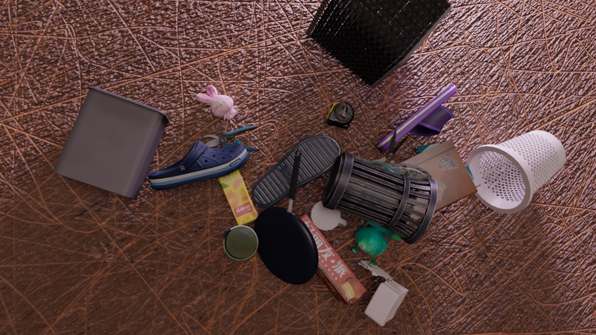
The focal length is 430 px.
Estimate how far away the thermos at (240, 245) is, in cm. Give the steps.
Edge pixels: (223, 242), (258, 242)
Actual size across the line of sight ≈ 8.0 cm
Size in the image = 258 − 223 = 35 px
Depth = focal length × actual size ÷ size in the image = 430 × 8.0 ÷ 35 = 98.3 cm
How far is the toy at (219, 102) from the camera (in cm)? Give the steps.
Edge pixels: (206, 86), (237, 114)
Actual size across the line of sight ≈ 10.9 cm
Size in the image = √((237 − 206)² + (114 − 86)²) = 42 px
Depth = focal length × actual size ÷ size in the image = 430 × 10.9 ÷ 42 = 111.6 cm
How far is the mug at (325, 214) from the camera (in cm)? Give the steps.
Edge pixels: (311, 207), (346, 225)
Actual size across the line of sight ≈ 10.0 cm
Size in the image = √((346 − 311)² + (225 − 207)²) = 39 px
Depth = focal length × actual size ÷ size in the image = 430 × 10.0 ÷ 39 = 110.3 cm
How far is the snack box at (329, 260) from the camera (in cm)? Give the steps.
Edge pixels: (300, 217), (362, 294)
Actual size across the line of sight ≈ 24.6 cm
Size in the image = √((362 − 300)² + (294 − 217)²) = 99 px
Depth = focal length × actual size ÷ size in the image = 430 × 24.6 ÷ 99 = 106.8 cm
